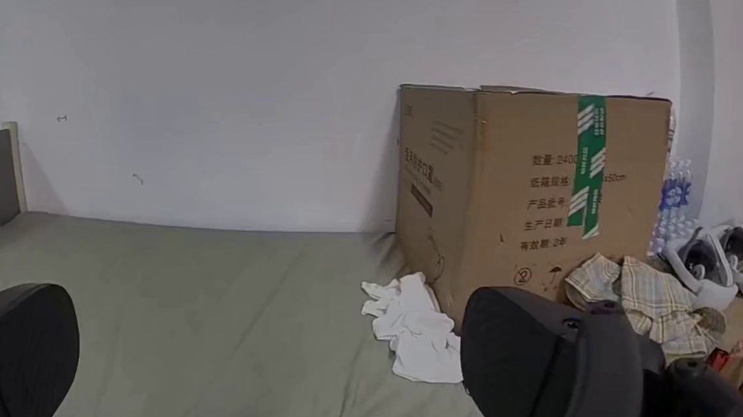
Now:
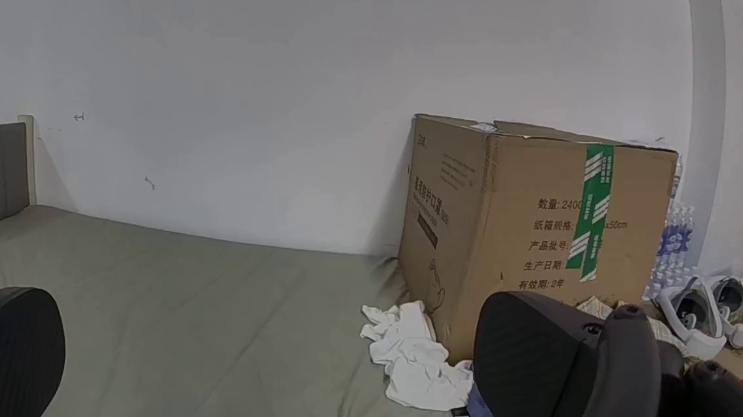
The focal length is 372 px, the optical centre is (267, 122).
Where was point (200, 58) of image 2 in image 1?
[178, 47]
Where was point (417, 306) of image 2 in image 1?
[418, 278]
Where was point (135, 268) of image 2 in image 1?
[129, 264]
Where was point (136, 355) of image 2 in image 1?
[134, 351]
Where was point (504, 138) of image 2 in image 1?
[491, 95]
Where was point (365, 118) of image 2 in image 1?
[350, 93]
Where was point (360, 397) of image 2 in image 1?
[366, 376]
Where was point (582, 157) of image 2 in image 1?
[574, 109]
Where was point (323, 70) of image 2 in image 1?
[302, 48]
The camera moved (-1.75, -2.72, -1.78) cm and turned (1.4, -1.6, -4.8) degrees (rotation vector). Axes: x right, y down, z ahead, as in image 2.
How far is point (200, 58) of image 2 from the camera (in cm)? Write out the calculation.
Match in image 1: (178, 47)
Lens distortion: small
Without the rotation = (178, 47) rotated by (-1.4, 1.6, 4.8) degrees = (195, 50)
Parallax in y = 50 − 58 = -8 px, too small to triangulate
Depth by eye ≈ 127.5 cm
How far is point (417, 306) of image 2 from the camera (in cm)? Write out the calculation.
Match in image 1: (418, 278)
Lens distortion: too large to triangulate
Depth by eye ≈ 73.5 cm
